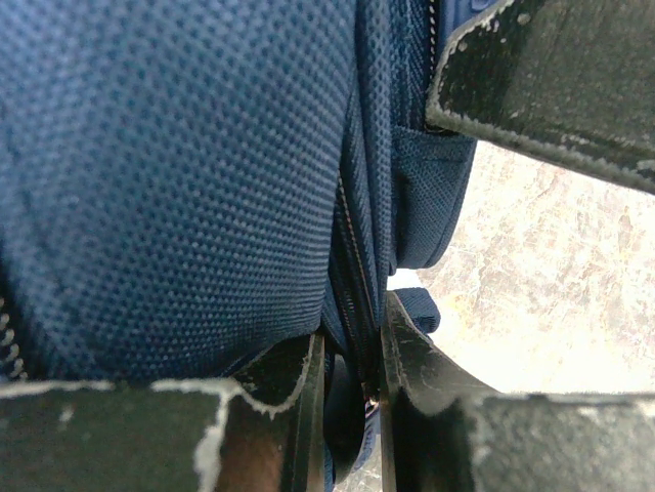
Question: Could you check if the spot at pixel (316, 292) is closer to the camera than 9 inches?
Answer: Yes.

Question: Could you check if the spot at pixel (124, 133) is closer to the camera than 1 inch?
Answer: No.

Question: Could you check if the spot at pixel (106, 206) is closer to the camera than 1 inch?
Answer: No.

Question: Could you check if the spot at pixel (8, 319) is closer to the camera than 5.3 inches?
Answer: Yes.

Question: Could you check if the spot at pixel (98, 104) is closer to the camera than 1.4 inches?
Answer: No.

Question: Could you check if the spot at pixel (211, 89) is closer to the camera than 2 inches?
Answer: No.

